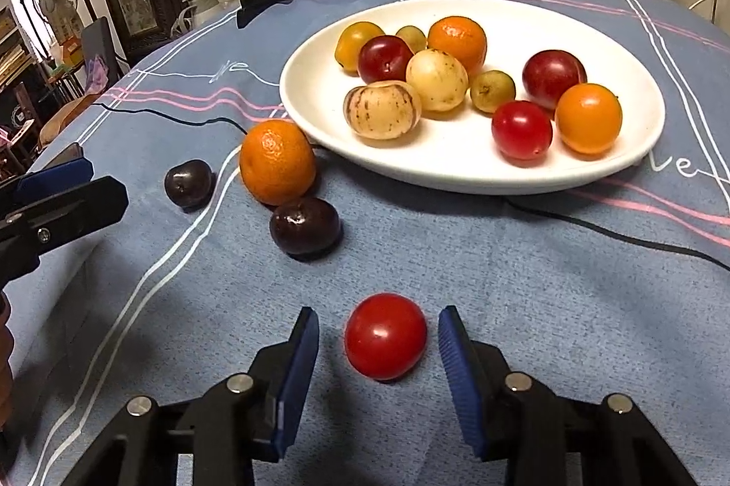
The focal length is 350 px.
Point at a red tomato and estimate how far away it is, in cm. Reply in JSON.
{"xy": [385, 336], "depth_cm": 11.1}
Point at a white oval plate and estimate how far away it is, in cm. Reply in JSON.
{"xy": [637, 151], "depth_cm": 12.6}
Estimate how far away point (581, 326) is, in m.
0.114
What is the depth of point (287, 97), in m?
0.186
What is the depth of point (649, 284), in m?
0.117
